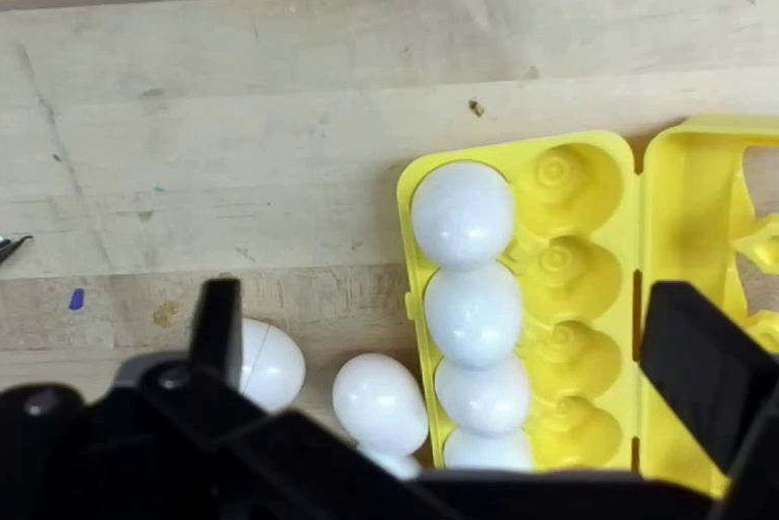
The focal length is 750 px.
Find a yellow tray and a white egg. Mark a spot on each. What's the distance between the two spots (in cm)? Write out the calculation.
Yellow tray: at (615, 225), depth ≈ 33.4 cm
White egg: at (460, 206), depth ≈ 31.1 cm
Gap in the image plane ≈ 7.4 cm
Depth gap = 33.4 - 31.1 = 2.3 cm
Distance = √(gap in the image plane² + depth gap²) = √(7.4² + 2.3²) = 7.7 cm
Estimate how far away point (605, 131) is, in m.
0.321
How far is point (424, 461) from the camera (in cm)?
42.7
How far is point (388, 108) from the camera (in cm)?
34.7
